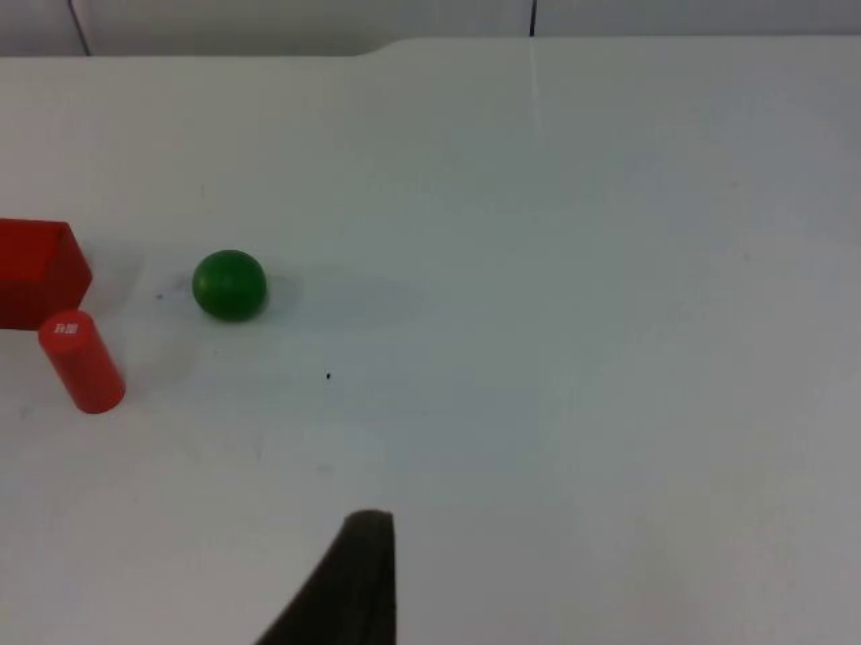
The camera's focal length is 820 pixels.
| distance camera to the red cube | 0.48 metres |
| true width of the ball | 0.04 metres |
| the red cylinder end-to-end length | 0.06 metres |
